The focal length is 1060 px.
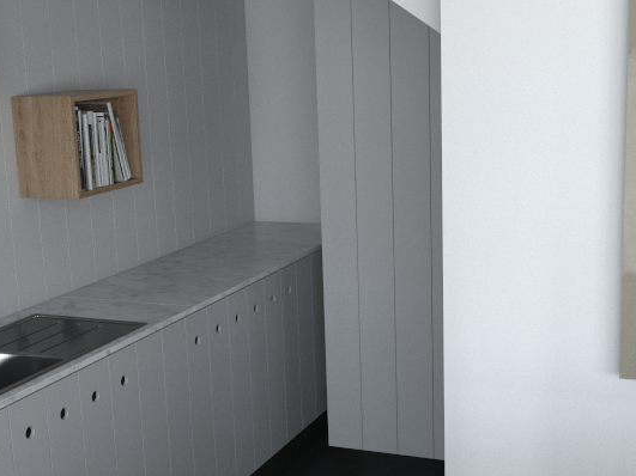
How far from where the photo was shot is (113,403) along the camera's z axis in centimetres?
322

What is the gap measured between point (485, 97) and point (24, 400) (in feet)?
4.76

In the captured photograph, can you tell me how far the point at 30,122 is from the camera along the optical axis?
358 centimetres

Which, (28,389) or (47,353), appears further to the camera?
(47,353)

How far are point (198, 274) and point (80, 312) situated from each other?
0.64 metres

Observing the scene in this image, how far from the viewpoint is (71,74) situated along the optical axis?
12.8ft

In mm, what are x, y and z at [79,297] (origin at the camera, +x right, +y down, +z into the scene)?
(-869, 217, 3856)

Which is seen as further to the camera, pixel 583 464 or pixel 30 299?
pixel 30 299

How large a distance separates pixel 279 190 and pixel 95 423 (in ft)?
7.55

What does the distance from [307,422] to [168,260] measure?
94 centimetres

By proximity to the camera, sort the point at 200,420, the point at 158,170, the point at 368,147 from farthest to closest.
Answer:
the point at 158,170, the point at 368,147, the point at 200,420

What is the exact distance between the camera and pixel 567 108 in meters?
2.58

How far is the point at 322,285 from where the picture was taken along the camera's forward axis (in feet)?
15.4

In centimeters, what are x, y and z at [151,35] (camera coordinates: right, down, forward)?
(-69, -83, 439)

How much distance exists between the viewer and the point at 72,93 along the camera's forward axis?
3652mm

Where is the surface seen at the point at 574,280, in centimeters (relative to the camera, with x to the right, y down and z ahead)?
(64, 11, 265)

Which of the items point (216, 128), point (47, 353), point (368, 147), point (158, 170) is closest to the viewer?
point (47, 353)

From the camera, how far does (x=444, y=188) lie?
274 centimetres

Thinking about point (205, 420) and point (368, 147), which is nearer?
point (205, 420)

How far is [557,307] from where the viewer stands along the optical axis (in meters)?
2.68

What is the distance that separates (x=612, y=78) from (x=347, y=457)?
8.18 feet

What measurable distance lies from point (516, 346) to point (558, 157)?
0.50 metres

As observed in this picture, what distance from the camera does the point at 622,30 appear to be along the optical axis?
2.50 metres
